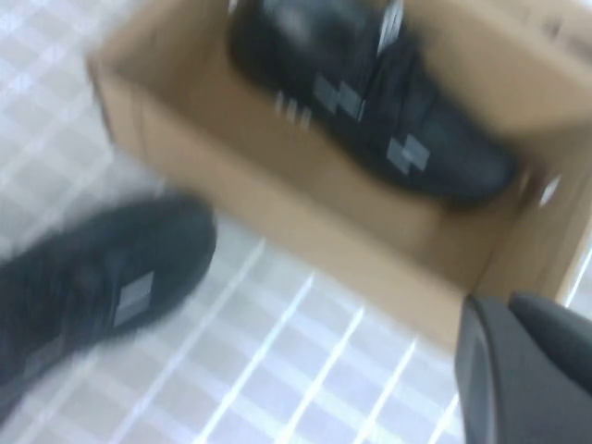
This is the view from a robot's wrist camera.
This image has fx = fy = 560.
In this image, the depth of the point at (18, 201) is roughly 0.371 m.
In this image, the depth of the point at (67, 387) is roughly 0.337 m.
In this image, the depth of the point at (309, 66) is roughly 0.387 m.
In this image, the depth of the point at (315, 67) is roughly 0.385 m.
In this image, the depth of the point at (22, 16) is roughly 0.424 m.
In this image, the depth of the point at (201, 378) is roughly 0.350 m.
